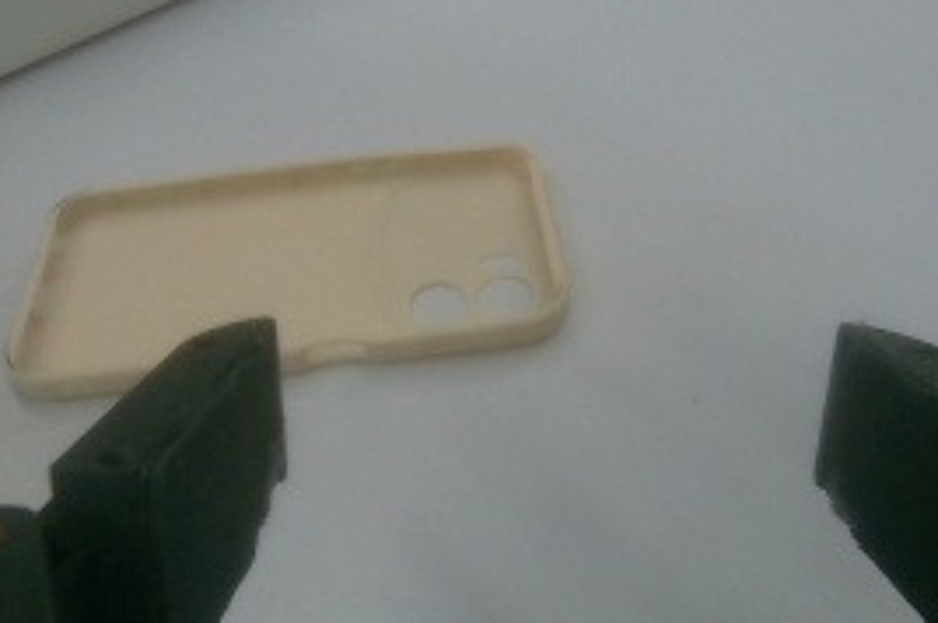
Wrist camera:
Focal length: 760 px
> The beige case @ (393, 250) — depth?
25.0 centimeters
